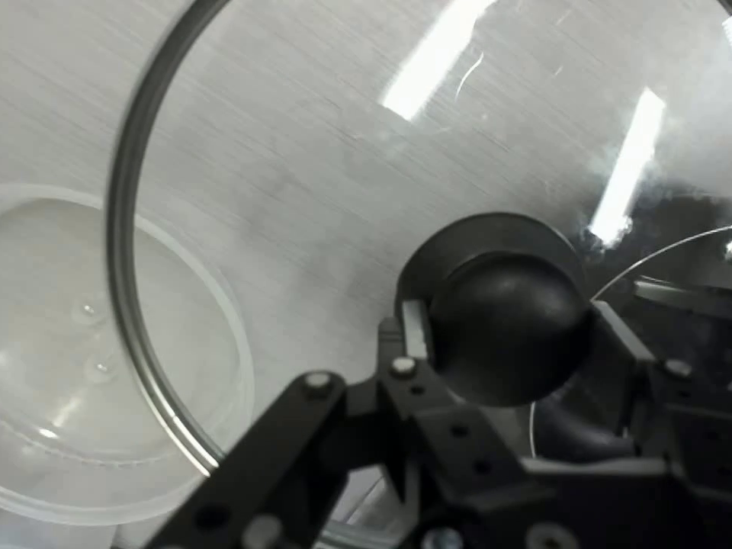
Range to the domed black knob at 513,329?
Answer: The depth is 14.6 cm.
Range to point 445,466?
Answer: The depth is 8.9 cm.
Range to point 290,306?
Answer: The depth is 42.6 cm.
Range to point 348,394?
Answer: The depth is 12.1 cm.
Range to point 672,36?
Answer: The depth is 35.1 cm.
Range to point 356,95?
Answer: The depth is 36.9 cm.
